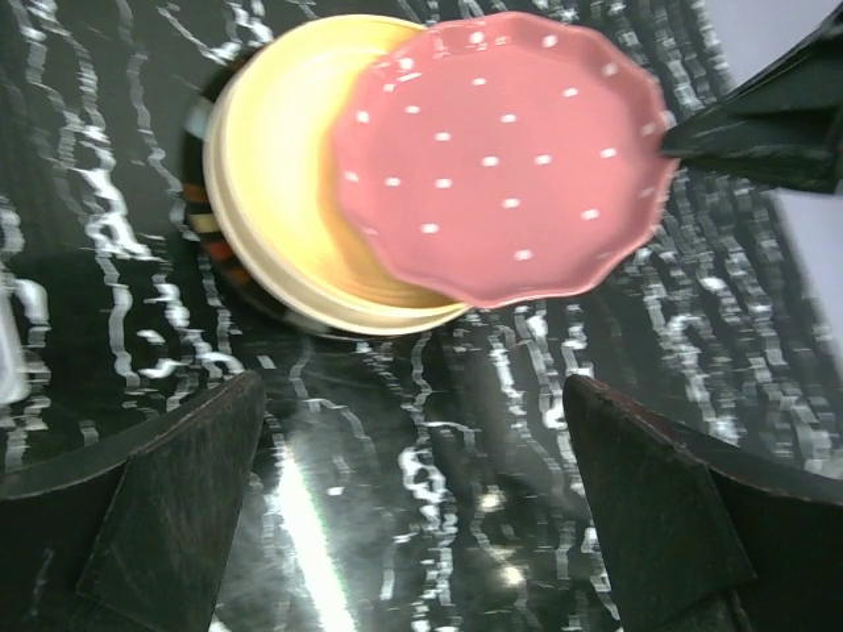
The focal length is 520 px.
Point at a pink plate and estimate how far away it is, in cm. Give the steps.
Pixel: (505, 174)
Edges: (339, 186), (663, 132)
Span in the image = sqrt((663 - 339)**2 + (186 - 132)**2) = 328 px
Physical span ~ 18.5 cm
Depth = focal length * physical span / span in the image = 520 * 18.5 / 328 = 29.3 cm
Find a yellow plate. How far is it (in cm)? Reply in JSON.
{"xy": [291, 91], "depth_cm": 30.2}
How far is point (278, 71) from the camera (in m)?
0.30
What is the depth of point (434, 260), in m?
0.29
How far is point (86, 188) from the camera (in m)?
0.31
